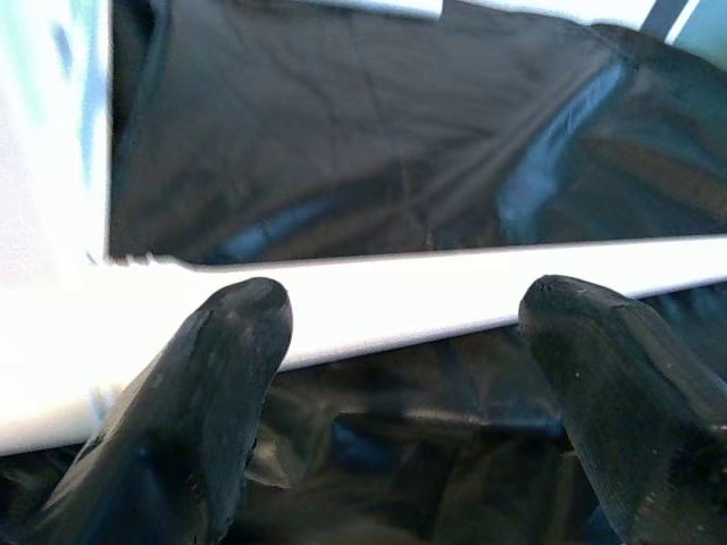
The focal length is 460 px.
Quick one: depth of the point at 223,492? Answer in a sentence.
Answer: Looking through the camera, the point at 223,492 is about 0.069 m away.
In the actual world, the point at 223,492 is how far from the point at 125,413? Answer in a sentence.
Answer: As the crow flies, the point at 223,492 to the point at 125,413 is 0.020 m.
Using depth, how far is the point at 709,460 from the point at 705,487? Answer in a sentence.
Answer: The 3D distance between the point at 709,460 and the point at 705,487 comes to 0.004 m.
